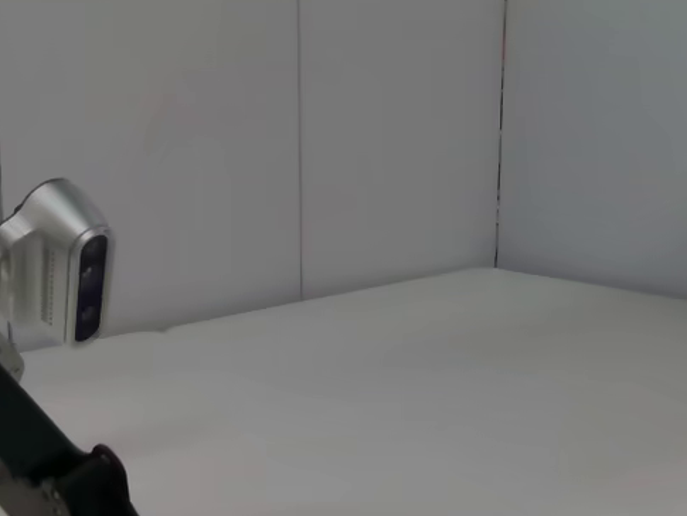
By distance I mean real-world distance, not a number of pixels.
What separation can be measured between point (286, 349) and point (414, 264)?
0.407 metres

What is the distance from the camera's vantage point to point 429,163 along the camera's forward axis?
1.255m

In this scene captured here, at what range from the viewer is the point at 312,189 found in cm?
113.4

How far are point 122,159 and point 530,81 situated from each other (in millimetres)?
619

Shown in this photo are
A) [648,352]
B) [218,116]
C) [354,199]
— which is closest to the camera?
[648,352]

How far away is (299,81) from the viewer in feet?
3.592

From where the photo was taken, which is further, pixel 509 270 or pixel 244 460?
pixel 509 270

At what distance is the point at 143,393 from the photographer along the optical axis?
30.32 inches

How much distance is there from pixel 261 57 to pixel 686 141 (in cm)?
54.5

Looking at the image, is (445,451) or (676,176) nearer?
(445,451)

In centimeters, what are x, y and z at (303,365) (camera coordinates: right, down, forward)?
(-3.9, 10.6, 85.1)

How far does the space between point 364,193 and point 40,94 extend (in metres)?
0.455

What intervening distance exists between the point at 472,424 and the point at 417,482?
0.396 ft

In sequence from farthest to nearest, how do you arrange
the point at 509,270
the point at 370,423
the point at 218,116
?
1. the point at 509,270
2. the point at 218,116
3. the point at 370,423

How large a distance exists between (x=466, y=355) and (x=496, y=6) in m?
0.628

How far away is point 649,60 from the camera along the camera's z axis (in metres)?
1.110

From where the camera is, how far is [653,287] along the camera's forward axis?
115.2cm

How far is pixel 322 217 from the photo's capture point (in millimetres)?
1151

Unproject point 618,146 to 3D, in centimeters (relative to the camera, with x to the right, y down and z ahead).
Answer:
(37.3, -15.1, 116.2)

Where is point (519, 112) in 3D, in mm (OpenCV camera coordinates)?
(264, -218, 1284)

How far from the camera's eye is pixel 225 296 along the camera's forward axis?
1.076 meters

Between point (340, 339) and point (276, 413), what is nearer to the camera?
point (276, 413)

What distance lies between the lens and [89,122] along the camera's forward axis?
93.5 centimetres
